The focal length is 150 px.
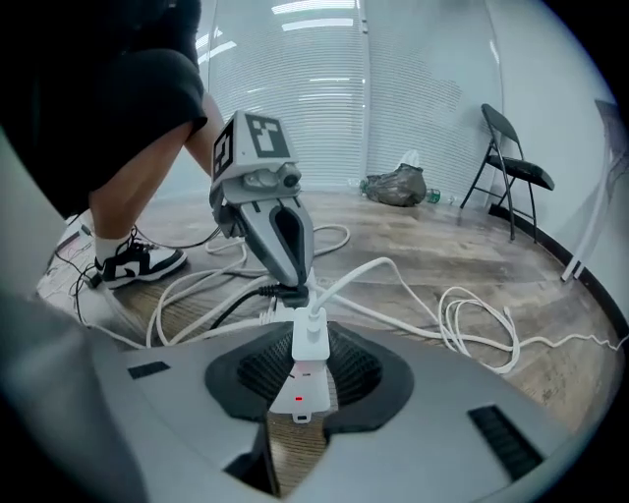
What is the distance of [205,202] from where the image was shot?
869 mm

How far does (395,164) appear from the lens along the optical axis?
83.4 centimetres

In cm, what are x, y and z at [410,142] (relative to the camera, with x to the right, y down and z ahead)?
(63.1, -68.4, 74.1)

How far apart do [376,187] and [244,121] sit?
0.751 m

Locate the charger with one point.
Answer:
(307, 332)

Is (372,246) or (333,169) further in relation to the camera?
(333,169)

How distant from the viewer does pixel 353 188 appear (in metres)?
0.932

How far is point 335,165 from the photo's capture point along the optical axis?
2.971ft

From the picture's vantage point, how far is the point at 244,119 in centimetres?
12.5

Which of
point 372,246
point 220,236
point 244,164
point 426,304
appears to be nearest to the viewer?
point 244,164

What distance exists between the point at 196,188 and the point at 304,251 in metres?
1.473

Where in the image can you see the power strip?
[298,390]

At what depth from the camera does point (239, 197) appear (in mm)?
139

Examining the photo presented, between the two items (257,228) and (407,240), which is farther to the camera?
(407,240)

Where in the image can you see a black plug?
[258, 288]

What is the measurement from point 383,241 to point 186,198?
1.591 metres

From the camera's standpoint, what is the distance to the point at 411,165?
66.1 cm

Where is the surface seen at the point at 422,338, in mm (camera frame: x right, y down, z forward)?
(150, 124, 159)

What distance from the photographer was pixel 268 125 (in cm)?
14.8

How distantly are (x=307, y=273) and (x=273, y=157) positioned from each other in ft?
0.446
